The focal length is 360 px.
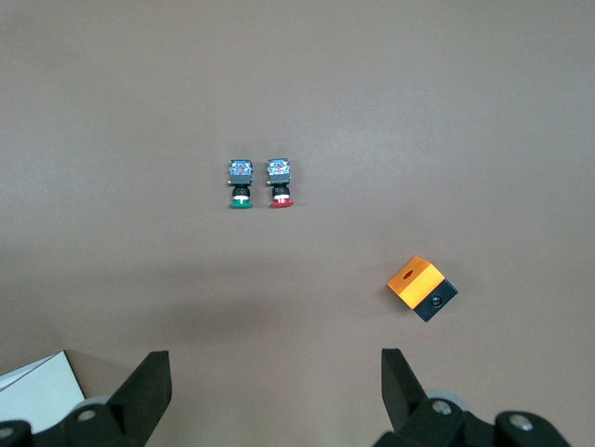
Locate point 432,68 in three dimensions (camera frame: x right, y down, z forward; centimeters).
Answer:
(22.4, -26.3, 60.2)

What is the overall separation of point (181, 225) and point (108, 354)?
270 mm

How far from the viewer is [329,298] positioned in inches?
25.02

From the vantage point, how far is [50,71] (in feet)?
1.955

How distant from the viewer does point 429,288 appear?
1.842 feet

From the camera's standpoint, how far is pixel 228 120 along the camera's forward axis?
1.992ft

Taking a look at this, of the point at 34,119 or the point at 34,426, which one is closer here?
the point at 34,426

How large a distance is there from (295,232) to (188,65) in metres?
0.332

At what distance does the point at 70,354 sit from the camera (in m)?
0.638

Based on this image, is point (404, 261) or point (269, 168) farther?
point (404, 261)

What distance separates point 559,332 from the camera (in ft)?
2.118

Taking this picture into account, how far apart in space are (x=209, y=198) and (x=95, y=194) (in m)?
0.198

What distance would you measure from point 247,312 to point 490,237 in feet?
1.467

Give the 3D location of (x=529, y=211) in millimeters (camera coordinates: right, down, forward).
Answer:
(402, -23, 625)

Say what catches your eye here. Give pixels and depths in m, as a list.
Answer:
- red button [281, 181]: 0.593 m

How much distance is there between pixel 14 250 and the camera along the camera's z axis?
24.45 inches

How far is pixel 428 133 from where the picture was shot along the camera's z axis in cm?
61.2

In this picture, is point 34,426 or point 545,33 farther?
point 545,33
